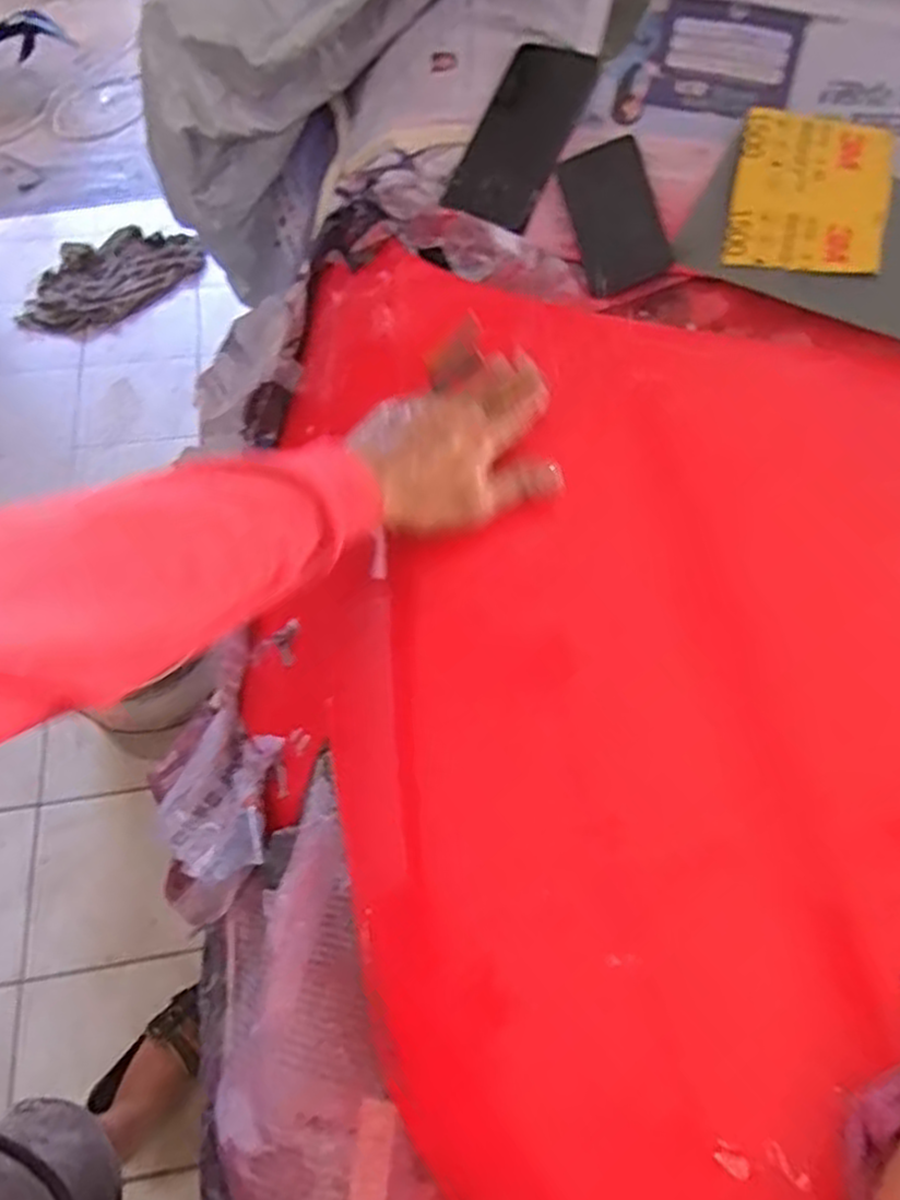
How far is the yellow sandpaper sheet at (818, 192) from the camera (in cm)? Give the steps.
Edges: (820, 116), (798, 272)
Real span ≈ 12.7 cm
Span in the image = √((820 − 798)² + (272 − 116)²) = 158 px
Focal length ≈ 800 px
Depth = focal length × real span / span in the image = 800 × 12.7 / 158 = 64.3 cm
